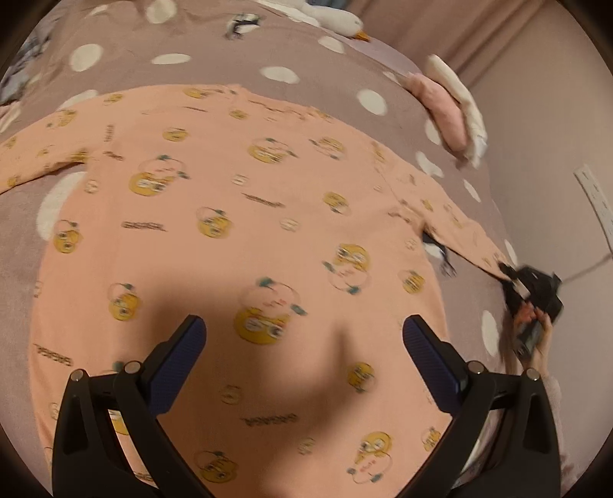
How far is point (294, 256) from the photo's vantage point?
17.5 centimetres

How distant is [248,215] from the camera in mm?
175

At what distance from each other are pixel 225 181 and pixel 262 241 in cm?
6.2

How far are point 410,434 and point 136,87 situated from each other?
1.619 feet

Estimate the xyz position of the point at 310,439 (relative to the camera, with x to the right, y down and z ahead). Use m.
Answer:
(0.003, 0.122, 0.115)

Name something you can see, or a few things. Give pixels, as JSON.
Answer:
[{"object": "bed", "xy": [23, 238]}, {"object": "white power strip", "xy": [597, 202]}, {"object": "plain wall", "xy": [536, 172]}, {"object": "white toy goose", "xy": [337, 21]}]

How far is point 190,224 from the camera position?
0.15m

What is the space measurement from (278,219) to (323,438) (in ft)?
0.55

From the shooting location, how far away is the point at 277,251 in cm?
17.1

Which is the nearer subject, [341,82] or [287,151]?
[287,151]

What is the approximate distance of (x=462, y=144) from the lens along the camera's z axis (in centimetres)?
44.0

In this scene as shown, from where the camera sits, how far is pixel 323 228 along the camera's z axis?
0.20m

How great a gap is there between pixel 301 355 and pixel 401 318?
101 millimetres

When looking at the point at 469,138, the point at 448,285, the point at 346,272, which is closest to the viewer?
the point at 346,272

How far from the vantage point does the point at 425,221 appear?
270 mm

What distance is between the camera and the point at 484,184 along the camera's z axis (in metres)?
0.56

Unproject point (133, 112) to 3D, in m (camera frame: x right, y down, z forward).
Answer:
(-0.194, -0.155, 0.174)

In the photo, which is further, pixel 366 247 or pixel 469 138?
pixel 469 138
